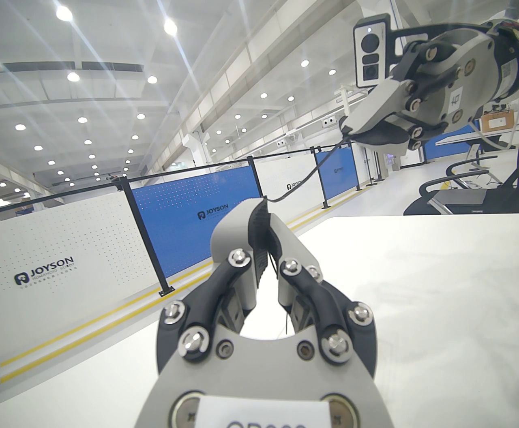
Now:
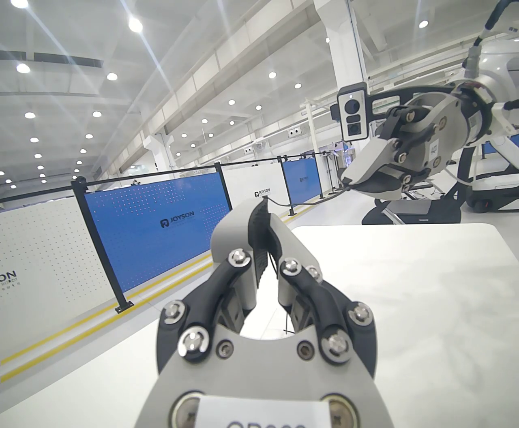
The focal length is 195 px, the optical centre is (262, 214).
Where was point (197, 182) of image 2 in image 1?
[231, 175]
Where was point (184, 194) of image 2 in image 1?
[219, 188]
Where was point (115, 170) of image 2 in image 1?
[158, 168]
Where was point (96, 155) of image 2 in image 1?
[142, 155]
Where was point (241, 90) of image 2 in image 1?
[273, 82]
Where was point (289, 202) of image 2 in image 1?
[323, 194]
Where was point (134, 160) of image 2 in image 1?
[175, 158]
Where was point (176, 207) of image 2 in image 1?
[211, 200]
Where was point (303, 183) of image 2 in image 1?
[338, 174]
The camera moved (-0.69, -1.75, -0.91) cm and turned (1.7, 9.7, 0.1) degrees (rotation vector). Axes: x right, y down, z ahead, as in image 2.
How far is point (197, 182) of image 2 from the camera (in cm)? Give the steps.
Match in image 1: (231, 175)
Lens distortion: small
Without the rotation = (231, 175) rotated by (-1.7, -9.7, -0.1) degrees = (196, 180)
Disparity in y = 180 − 182 = -2 px, too small to triangulate
Depth by eye ≈ 247.1 cm
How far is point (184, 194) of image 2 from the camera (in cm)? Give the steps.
Match in image 1: (219, 188)
Lens distortion: small
Without the rotation = (219, 188) rotated by (-1.7, -9.7, -0.1) degrees = (183, 193)
Disparity in x = 183 − 184 = -1 px, too small to triangulate
Depth by eye ≈ 232.6 cm
